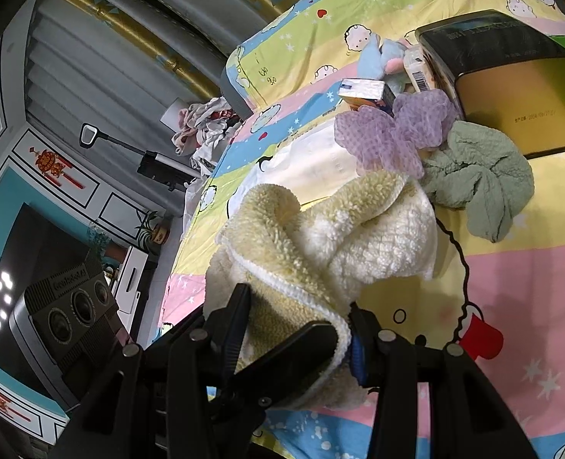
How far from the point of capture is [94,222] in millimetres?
1737

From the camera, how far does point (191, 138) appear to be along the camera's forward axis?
0.748 m

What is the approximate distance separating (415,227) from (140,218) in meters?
2.584

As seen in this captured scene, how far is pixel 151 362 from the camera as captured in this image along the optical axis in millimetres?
65

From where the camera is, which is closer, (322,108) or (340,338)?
(340,338)

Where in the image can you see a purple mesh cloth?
(391,130)

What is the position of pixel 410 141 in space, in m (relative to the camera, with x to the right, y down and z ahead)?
(0.090, -0.063, 0.141)

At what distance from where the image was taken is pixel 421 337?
12.0 centimetres

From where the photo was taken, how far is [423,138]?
0.134 meters

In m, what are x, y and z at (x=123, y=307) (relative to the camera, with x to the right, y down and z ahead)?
(-1.407, 0.671, 1.639)

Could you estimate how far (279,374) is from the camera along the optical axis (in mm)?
76

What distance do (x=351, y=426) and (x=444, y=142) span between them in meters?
0.214

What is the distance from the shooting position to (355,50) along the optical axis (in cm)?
41.2

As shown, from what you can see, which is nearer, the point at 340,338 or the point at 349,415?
the point at 340,338

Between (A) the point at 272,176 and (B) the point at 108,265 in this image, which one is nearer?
(A) the point at 272,176

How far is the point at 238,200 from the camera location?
1.340 feet

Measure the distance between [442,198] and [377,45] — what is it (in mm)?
204

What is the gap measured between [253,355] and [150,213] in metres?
2.509

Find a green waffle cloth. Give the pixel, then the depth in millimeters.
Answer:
(480, 180), 106 millimeters

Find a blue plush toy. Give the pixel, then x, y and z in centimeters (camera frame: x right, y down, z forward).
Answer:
[380, 57], at (10.8, -19.5, 19.6)
